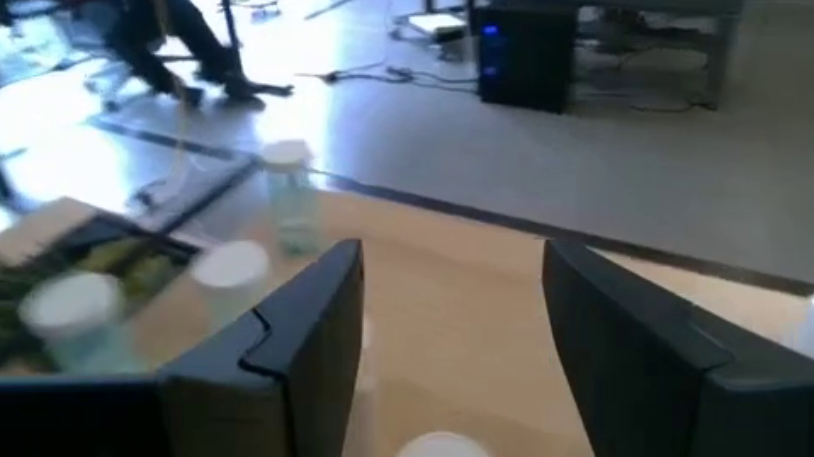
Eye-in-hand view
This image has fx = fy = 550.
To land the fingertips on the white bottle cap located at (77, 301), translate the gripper 12.7 cm to the left, 5.5 cm down and 6.6 cm forward.
